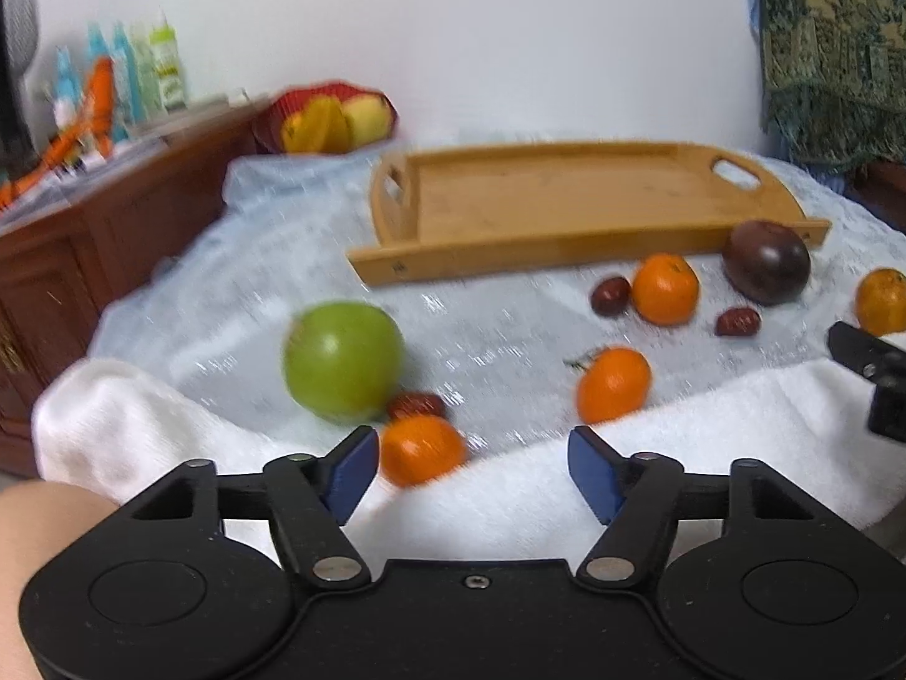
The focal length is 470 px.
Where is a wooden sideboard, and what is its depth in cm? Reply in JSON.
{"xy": [133, 225], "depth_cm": 36.7}
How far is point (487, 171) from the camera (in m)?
0.47
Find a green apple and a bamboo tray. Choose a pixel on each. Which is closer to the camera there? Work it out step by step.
Green apple: pixel (341, 348), depth: about 19.1 cm
Bamboo tray: pixel (511, 208), depth: about 38.3 cm
Comparison: 19.1 < 38.3
Closer: green apple
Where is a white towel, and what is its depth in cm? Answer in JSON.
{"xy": [112, 430], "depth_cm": 16.0}
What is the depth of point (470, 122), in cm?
78.3
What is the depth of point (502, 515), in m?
0.15
